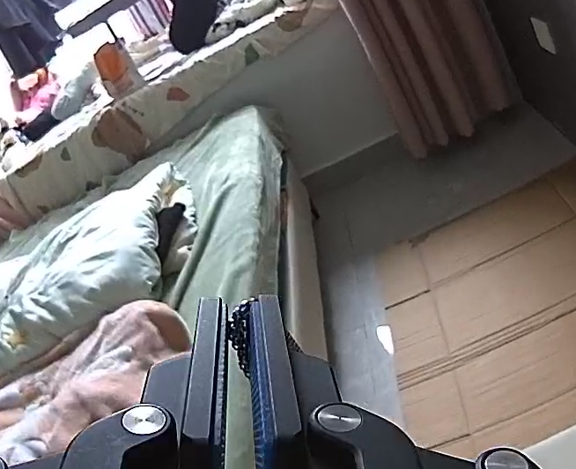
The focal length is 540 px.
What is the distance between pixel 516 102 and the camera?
175.4 centimetres

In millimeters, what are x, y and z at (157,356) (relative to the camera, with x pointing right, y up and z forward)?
(-195, -188, 796)

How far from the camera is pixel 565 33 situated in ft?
3.580

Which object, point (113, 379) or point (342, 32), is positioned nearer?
point (113, 379)

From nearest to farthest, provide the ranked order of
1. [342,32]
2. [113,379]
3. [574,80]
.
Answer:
1. [113,379]
2. [574,80]
3. [342,32]

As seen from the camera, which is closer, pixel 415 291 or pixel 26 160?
pixel 415 291

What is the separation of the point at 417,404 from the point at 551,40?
0.932 meters

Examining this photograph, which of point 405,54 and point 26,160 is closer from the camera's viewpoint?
point 405,54

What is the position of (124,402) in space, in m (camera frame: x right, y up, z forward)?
(-0.213, -0.229, 0.681)

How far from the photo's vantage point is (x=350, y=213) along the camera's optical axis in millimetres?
1801

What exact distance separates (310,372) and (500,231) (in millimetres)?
1376

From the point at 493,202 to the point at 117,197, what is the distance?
39.75 inches

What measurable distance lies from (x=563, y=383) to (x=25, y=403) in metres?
1.008

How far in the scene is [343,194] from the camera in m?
1.920

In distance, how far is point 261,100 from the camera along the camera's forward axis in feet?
5.864

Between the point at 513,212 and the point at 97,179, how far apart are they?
142.2 centimetres

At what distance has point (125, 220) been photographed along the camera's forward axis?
109.1 cm

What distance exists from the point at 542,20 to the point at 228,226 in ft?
3.069

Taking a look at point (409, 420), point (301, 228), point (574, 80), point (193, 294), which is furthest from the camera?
point (301, 228)

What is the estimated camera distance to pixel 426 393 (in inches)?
43.32

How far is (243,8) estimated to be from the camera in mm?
1769

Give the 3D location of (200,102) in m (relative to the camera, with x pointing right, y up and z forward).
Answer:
(-0.294, 0.444, 1.785)

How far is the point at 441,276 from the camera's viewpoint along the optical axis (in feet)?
4.444
